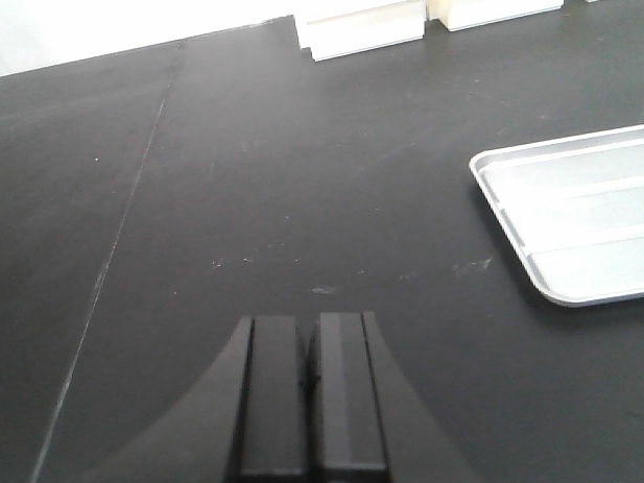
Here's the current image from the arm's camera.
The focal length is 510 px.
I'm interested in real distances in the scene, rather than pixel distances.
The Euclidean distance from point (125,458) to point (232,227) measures 31 cm.
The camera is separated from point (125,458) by 7 cm.
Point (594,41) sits 51 cm from the camera.
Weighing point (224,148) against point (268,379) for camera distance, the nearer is point (268,379).
